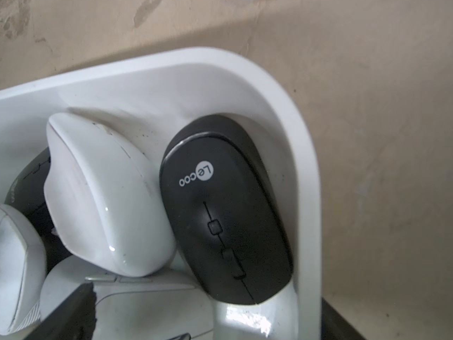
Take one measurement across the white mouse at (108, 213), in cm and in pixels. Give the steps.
True size ≈ 8.6 cm
Edge pixels: (85, 118), (123, 274)
Size in pixels = √((123 − 85)² + (274 − 118)²) = 161 px
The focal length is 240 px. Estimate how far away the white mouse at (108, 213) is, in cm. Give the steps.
Distance = focal length × true size ÷ size in pixels = 240 × 8.6 ÷ 161 = 12.8 cm
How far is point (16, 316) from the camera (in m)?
0.146
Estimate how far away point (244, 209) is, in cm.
11.0
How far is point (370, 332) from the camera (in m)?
0.120
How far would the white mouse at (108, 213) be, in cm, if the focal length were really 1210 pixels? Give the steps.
Distance = focal length × true size ÷ size in pixels = 1210 × 8.6 ÷ 161 = 64.6 cm
